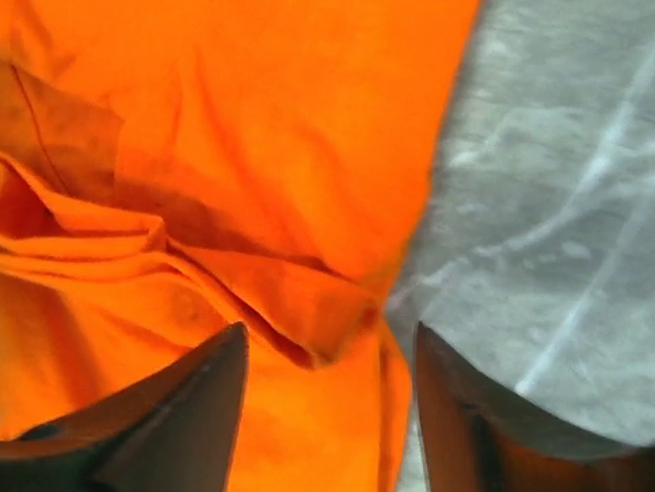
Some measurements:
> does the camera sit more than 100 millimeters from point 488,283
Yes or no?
yes
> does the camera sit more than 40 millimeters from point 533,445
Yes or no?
yes
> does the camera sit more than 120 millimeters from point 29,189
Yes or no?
yes
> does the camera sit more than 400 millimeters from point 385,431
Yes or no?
no
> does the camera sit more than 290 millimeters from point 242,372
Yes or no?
no
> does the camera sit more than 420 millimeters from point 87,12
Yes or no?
no
